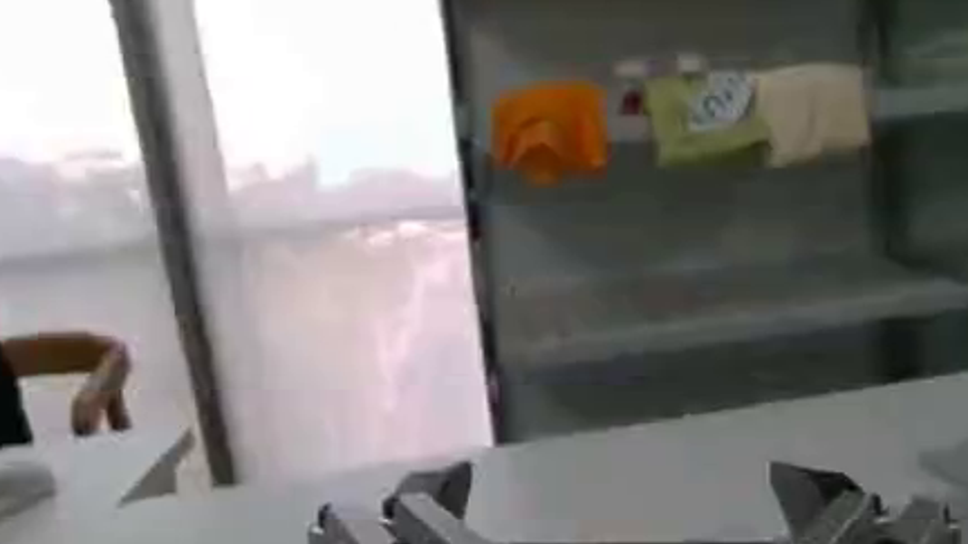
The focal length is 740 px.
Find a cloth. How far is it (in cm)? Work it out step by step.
Location: (812, 99)
Endpoints: (807, 66), (821, 154)
Size in pixels = √((821 − 807)² + (154 − 66)²) = 89 px
True size ≈ 15.1 cm
Depth = focal length × true size ÷ size in pixels = 740 × 15.1 ÷ 89 = 125.6 cm
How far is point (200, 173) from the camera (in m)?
1.695
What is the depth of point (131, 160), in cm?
168.4
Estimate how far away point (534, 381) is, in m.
1.624
